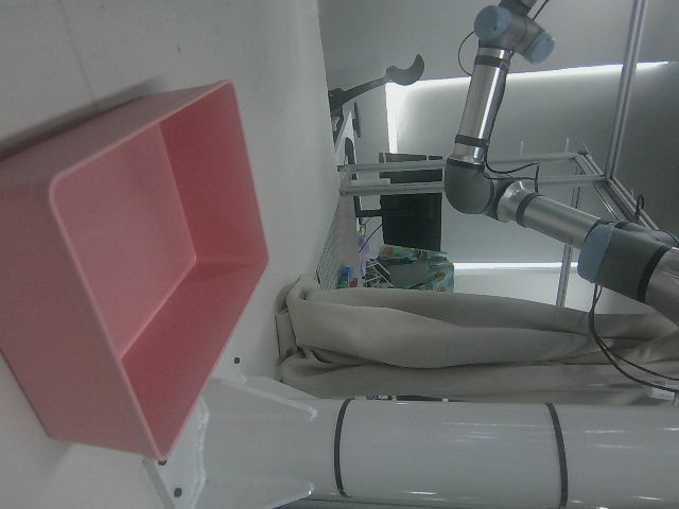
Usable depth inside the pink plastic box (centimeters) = 9.9
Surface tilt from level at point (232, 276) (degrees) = 88
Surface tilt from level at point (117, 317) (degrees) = 1
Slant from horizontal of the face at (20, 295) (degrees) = 85
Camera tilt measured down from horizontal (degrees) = 10
